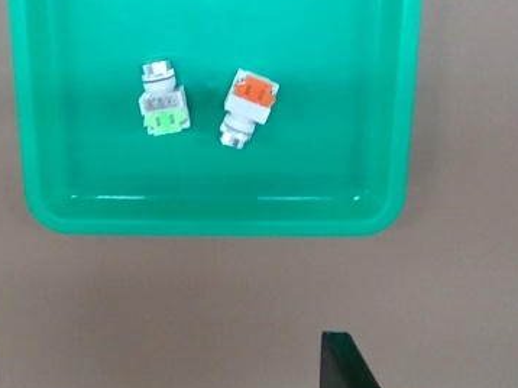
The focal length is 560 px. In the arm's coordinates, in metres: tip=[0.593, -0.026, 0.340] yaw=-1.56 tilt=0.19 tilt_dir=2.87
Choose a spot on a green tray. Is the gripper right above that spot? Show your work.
Green tray: at (306, 3)
Going straight down, the gripper lands at: (200, 98)
Offset right in the image ≈ 0.090 m
Offset up in the image ≈ 0.081 m
Image right, in the arm's axes = (cos(yaw), sin(yaw)) = (cos(-1.56), sin(-1.56)) = (0.011, -1.000)
Image up, in the arm's axes = (-sin(yaw), cos(yaw)) = (1.000, 0.011)
Move = offset right × image right + offset up × image up = 0.090 × (0.011, -1.000) + 0.081 × (1.000, 0.011) = (0.082, -0.089) m
Target = tip + move = (0.593, -0.026) + (0.082, -0.089) = (0.675, -0.115) m
Distance to move = √(0.082² + (-0.089)²) = 0.121 m
Lined up (within 0.02 m)? 0.121 ≥ 0.02, so no
